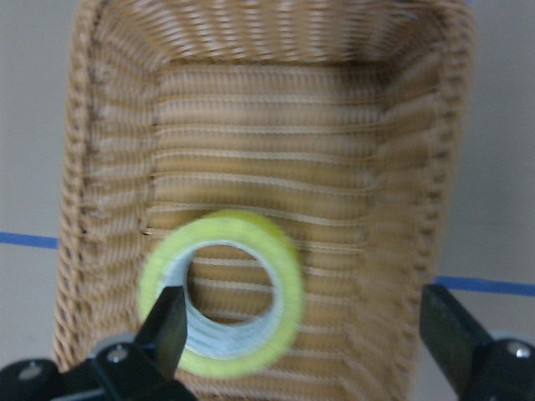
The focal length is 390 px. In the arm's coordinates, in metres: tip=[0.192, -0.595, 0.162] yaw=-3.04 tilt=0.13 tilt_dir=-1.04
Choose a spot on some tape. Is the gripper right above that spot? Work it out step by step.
Tape: pixel (220, 351)
Going straight down, the gripper lands at: (304, 233)
Error right in the picture ≈ -0.060 m
Error up in the picture ≈ -0.079 m
Picture right, in the arm's axes = (cos(yaw), sin(yaw)) = (cos(-3.04), sin(-3.04)) = (-0.995, -0.101)
Picture up, in the arm's axes = (-sin(yaw), cos(yaw)) = (0.101, -0.995)
Move = error right · picture right + error up · picture up = -0.060 · (-0.995, -0.101) + (-0.079) · (0.101, -0.995) = (0.052, 0.085) m
New position = tip + move = (0.192, -0.595) + (0.052, 0.085) = (0.244, -0.510) m
Length of the move = √(0.052² + 0.085²) = 0.100 m
Lined up (within 0.02 m)? 0.100 ≥ 0.02, so no
